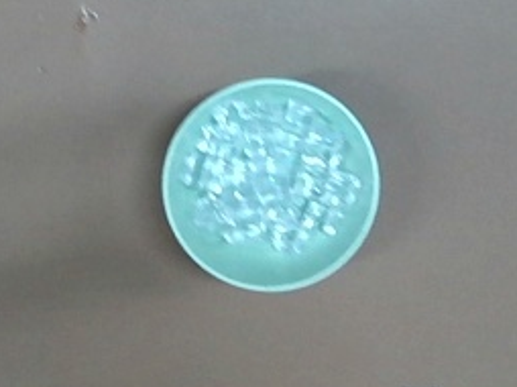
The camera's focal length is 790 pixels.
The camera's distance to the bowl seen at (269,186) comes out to 0.514 meters.
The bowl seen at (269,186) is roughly 0.136 meters across.
